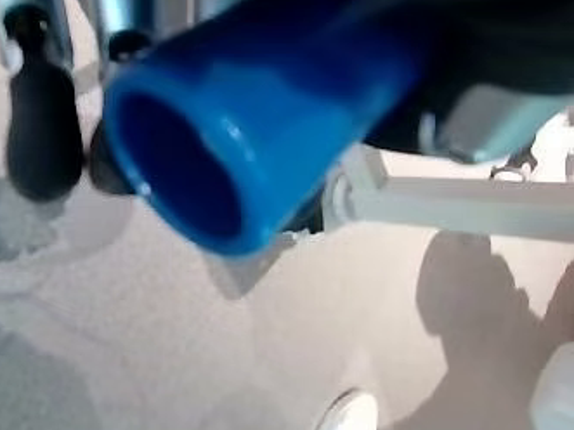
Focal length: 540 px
Depth comparison of pixel (122, 49) and pixel (111, 240): the farther is pixel (111, 240).
Of pixel (410, 332) and pixel (151, 422), the lower depth value goes to pixel (151, 422).
The distance of pixel (111, 240) from pixel (243, 325) is about 237 millimeters.
Pixel (243, 325) appears at a camera distance of 728 millimeters.
The camera sees pixel (299, 97) at a depth of 78 millimeters.
The distance from the camera to pixel (339, 384) is 893 millimeters.
The actual distance between pixel (410, 332) and pixel (339, 384) is close to 209 millimeters.
distance from pixel (122, 49) to pixel (299, 97) is roughly 75 millimeters
